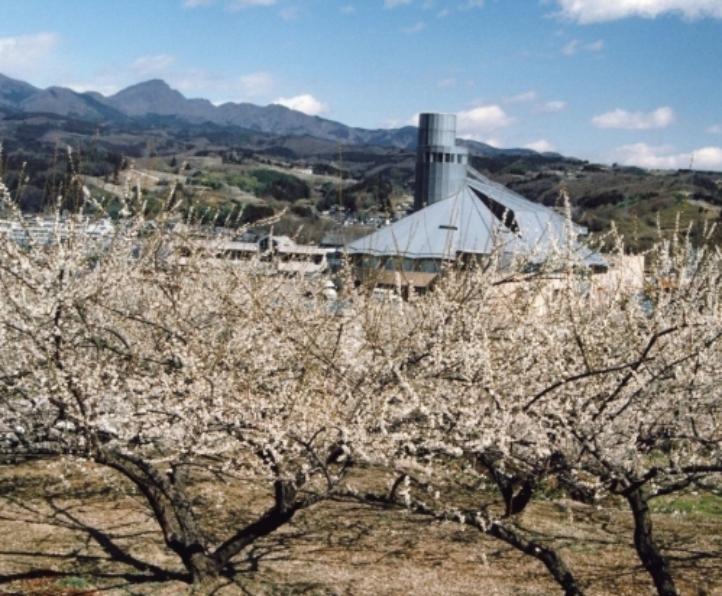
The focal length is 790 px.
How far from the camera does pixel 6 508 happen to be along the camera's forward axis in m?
11.2

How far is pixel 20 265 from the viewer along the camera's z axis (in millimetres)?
8177

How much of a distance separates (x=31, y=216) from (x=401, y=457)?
680 centimetres

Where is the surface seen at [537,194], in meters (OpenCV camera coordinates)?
(16.12, -9.43, 72.64)

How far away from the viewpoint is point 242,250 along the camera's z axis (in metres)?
15.9

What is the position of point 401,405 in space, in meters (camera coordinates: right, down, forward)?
(0.35, 0.94, 6.84)

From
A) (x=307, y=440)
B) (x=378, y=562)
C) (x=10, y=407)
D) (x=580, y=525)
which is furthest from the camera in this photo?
(x=580, y=525)

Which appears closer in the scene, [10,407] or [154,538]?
[10,407]

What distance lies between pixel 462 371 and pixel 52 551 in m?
5.62

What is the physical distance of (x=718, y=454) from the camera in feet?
24.9

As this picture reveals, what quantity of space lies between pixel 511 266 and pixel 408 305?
4.80 feet

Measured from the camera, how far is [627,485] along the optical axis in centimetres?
640

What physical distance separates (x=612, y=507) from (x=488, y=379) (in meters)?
6.17

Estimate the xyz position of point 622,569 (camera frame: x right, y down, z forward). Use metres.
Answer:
(3.06, 3.17, 9.20)

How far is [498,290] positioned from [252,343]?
2938 millimetres

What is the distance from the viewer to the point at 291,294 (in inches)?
407

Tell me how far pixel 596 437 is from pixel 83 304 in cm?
521

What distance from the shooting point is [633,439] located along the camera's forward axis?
6.55 metres

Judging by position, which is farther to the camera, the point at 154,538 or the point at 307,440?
the point at 154,538

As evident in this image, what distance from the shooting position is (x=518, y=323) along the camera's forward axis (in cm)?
821

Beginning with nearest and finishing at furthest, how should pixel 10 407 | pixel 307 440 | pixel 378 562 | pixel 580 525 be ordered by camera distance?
pixel 307 440 → pixel 10 407 → pixel 378 562 → pixel 580 525

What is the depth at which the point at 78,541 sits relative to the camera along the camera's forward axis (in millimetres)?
9767

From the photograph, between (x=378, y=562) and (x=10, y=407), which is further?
(x=378, y=562)
